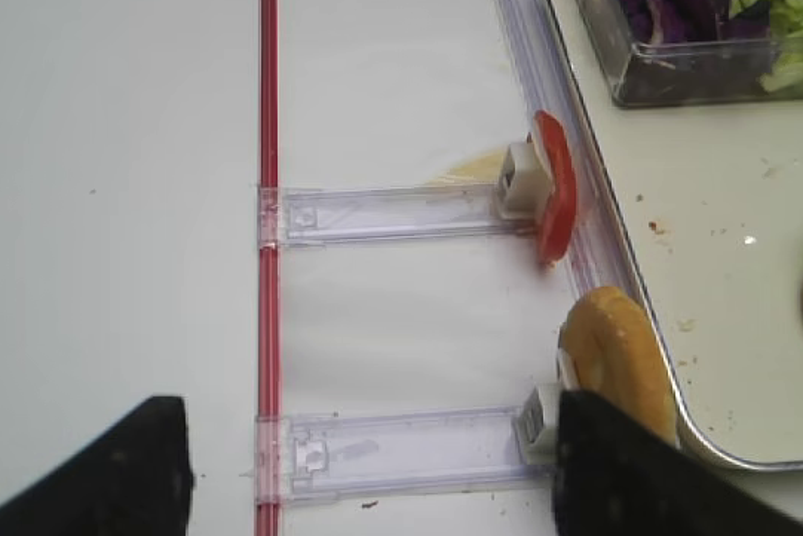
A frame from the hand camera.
How far does the hand have to reach forward to get level with the tray near (723,452)? Reply in plain English. The fingertips would come level with the tray near (723,452) after a forward move of 15.8cm.
What left-right and up-down translation of the end effector aligns it with the tray near (723,452), leaving depth alone? Reply in plain English. Aiming the tool tip at the tray near (723,452) without moving forward requires 15.1cm right and 11.3cm down.
